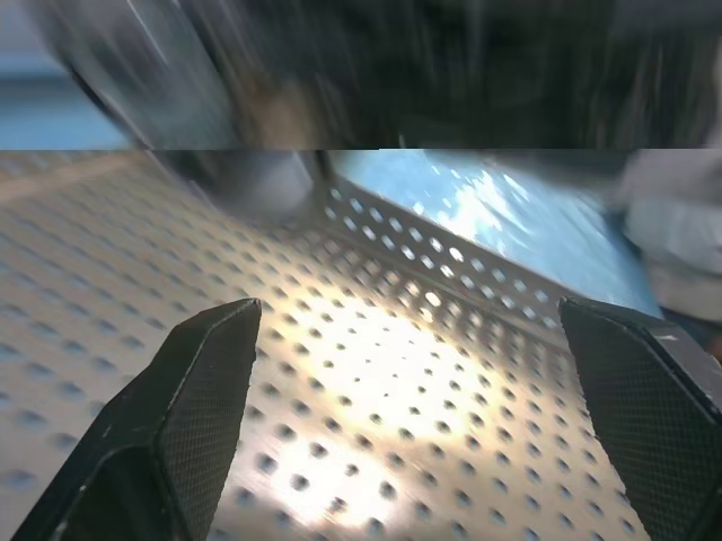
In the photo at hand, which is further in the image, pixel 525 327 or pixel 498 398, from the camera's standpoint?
pixel 525 327

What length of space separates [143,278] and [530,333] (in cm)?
24.1

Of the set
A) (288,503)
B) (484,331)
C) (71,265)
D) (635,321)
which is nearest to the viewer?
(635,321)

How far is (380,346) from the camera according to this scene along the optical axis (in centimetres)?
25.0

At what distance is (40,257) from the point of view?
223 mm

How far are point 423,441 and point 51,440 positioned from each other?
14.9 cm

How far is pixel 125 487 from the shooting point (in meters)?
0.058

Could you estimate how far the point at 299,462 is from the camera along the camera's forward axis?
17.8 cm

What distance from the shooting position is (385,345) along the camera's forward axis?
0.252m

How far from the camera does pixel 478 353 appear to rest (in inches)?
10.53

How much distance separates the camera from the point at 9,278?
206mm

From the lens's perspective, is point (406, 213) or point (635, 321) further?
point (406, 213)

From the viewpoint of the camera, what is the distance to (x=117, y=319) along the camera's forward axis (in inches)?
8.18

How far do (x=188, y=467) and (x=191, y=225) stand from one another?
24.4 cm

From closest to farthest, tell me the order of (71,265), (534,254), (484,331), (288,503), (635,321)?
(635,321) → (288,503) → (71,265) → (484,331) → (534,254)

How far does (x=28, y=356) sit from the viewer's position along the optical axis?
0.585 feet

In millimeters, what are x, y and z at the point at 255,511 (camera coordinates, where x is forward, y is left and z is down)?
(157, 38, 85)

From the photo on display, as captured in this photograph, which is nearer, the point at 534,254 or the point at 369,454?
the point at 369,454

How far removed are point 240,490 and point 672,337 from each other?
0.148 meters

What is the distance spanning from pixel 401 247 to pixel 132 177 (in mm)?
194

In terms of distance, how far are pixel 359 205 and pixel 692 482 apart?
26.7 centimetres

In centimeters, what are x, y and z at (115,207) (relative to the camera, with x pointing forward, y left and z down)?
(27.5, 15.5, -4.2)

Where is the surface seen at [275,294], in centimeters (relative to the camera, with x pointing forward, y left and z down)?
(25.9, 5.0, 1.2)
